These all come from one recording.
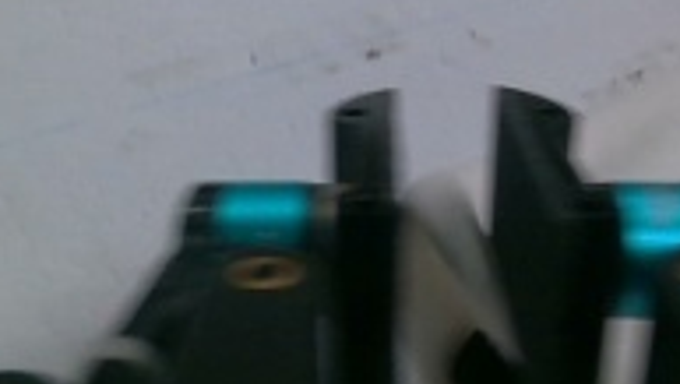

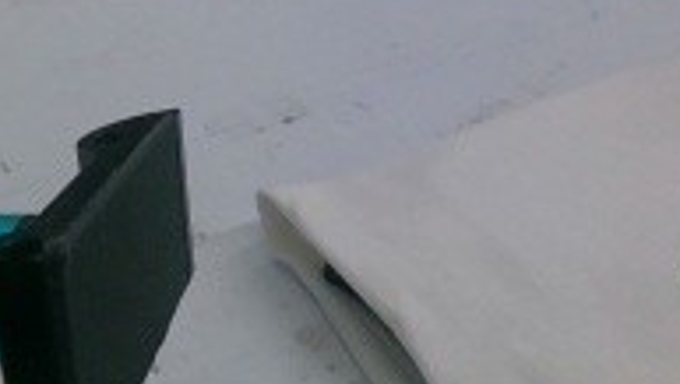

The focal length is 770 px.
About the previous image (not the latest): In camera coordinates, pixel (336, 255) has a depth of 8.4 cm.
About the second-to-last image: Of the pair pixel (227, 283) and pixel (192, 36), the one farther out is pixel (192, 36).
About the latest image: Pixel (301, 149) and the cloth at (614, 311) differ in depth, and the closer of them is the cloth at (614, 311).
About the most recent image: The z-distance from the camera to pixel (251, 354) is 19.6 cm.
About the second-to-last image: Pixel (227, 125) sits 16.2 cm from the camera.
